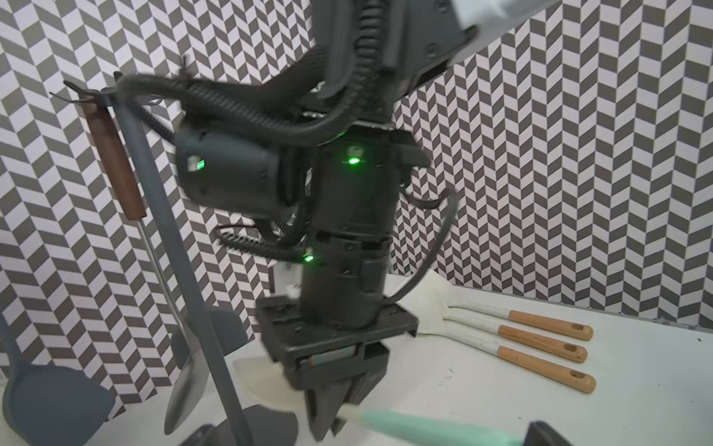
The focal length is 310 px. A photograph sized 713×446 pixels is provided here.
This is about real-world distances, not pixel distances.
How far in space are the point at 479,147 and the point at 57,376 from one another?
29.58 inches

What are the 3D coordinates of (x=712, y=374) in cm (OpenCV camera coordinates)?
(41.0, 16.3, 34.3)

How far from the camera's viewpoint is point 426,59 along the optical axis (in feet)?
0.53

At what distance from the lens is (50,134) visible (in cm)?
48.5

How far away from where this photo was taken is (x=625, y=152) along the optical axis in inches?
19.61

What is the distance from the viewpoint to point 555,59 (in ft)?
1.76

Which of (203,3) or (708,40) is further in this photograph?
(203,3)

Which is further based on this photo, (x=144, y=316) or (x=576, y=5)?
(x=144, y=316)

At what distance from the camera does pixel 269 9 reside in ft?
2.30

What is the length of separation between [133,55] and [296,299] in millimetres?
564

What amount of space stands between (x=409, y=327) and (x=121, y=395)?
60.3 centimetres

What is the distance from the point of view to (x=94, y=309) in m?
0.51

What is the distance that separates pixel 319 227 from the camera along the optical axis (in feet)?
0.60

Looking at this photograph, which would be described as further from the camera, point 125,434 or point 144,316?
point 144,316

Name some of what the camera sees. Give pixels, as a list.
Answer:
- mint-green handle (439, 435)

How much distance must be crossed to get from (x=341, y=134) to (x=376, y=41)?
43 mm

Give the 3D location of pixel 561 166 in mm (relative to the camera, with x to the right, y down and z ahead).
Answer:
(366, -93, 568)

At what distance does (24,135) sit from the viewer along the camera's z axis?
0.47 metres
